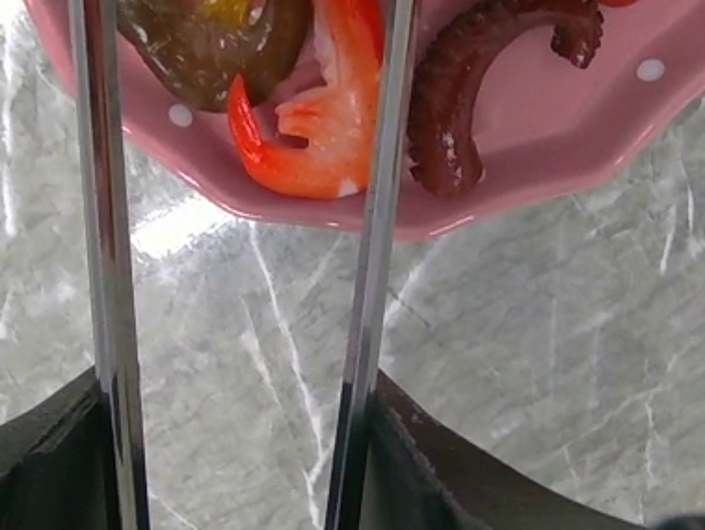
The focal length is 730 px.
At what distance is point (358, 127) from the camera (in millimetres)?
194

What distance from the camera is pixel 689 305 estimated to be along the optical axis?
0.258 meters

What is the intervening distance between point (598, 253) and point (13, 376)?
0.687 feet

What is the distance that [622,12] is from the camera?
19.7 centimetres

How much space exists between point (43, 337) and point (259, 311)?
7.8 cm

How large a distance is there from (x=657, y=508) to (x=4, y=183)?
11.05 inches

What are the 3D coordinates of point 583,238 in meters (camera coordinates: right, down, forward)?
(0.073, -0.008, 0.242)

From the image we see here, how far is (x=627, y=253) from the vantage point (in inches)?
9.70

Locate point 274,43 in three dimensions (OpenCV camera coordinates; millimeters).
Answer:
(-20, -57, 187)

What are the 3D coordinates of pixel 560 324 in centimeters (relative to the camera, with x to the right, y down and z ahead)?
(7.1, 2.1, 25.9)

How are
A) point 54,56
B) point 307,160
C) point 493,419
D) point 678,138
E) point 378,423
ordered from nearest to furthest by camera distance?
1. point 378,423
2. point 54,56
3. point 307,160
4. point 678,138
5. point 493,419

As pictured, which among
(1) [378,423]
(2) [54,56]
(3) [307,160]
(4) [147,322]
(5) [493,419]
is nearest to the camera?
(1) [378,423]

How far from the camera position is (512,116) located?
0.209 metres

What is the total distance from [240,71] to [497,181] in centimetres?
7.6

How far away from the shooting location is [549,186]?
206mm

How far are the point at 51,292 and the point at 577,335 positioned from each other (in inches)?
7.19

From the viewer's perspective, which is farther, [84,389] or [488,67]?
[488,67]

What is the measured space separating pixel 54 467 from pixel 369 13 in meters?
0.135

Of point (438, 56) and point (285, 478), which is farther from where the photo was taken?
point (285, 478)

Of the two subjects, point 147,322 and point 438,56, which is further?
point 147,322

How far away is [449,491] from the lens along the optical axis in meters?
0.082

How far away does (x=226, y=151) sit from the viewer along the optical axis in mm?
201

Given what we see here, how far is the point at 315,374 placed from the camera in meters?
0.264
